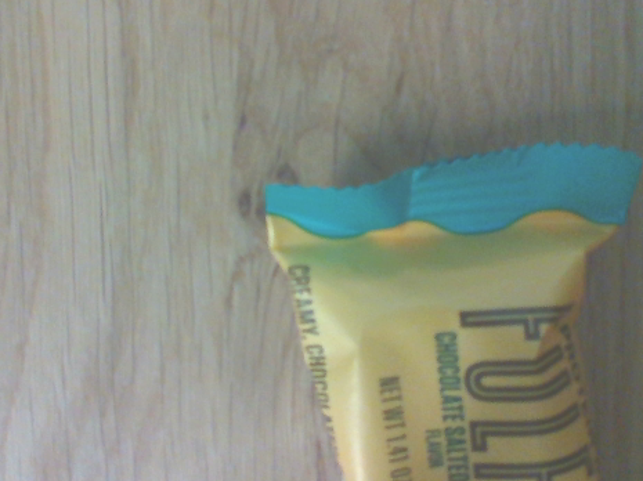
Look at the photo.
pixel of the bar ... 458,346
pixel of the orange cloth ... Not in frame.
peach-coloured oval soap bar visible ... No.
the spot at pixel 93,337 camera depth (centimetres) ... 14.4
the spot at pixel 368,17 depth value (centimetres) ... 14.4
